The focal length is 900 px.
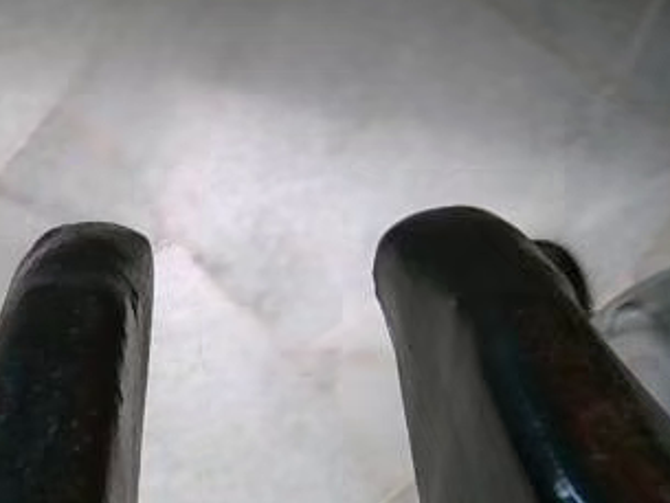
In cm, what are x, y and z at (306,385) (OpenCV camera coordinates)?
(-2.2, 9.1, 62.4)

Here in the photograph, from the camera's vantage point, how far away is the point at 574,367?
7.0 cm

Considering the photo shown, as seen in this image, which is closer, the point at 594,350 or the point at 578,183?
the point at 594,350

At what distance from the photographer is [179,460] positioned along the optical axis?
62.1 cm

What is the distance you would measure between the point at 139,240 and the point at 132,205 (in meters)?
0.553

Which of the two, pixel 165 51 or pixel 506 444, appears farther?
pixel 165 51

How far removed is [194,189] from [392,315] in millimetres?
545

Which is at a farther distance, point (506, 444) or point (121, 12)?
point (121, 12)

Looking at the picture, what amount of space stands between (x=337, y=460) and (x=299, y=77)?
0.267m

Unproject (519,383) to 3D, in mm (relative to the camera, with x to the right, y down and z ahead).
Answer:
(13, 10, 70)

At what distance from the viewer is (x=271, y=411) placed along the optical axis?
0.623 meters

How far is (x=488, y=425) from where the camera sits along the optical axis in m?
0.071

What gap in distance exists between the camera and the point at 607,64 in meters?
0.634

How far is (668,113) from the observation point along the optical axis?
630 mm

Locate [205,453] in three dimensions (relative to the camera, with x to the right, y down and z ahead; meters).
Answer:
(-0.091, 0.139, 0.621)

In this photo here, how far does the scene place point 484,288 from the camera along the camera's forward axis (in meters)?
0.081

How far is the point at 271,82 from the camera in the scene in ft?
2.110

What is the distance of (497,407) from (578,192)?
576 millimetres

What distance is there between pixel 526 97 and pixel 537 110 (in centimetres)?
1.2

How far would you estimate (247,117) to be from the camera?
64.1 cm

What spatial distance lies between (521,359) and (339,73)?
0.586 meters
